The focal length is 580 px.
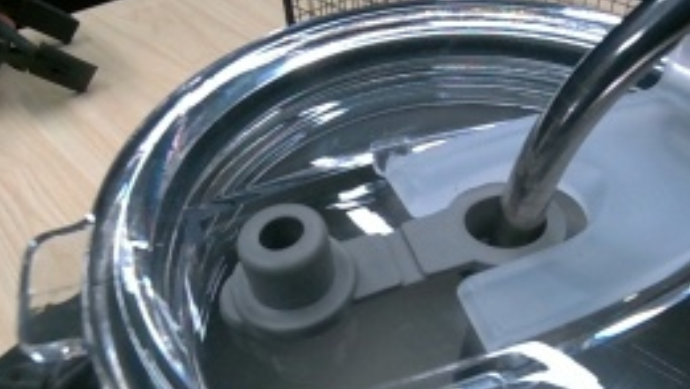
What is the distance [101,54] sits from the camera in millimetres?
522

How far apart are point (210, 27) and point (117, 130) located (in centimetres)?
16.5

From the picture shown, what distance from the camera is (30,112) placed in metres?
0.46

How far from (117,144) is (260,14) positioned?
0.22 metres

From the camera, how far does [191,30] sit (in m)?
0.55

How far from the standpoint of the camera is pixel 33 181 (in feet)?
1.28

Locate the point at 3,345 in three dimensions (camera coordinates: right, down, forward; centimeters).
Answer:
(-16.0, 7.2, 29.0)

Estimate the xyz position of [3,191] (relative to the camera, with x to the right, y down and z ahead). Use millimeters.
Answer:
(-208, -1, 384)

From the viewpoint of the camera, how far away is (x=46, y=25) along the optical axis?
527 mm

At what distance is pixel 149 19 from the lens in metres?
0.57

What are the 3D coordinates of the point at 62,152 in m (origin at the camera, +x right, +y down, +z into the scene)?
(-0.187, -0.027, 0.413)

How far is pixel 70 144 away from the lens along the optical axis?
418 millimetres

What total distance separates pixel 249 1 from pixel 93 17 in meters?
0.14

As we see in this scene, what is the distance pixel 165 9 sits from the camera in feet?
1.93

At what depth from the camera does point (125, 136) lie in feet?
1.38
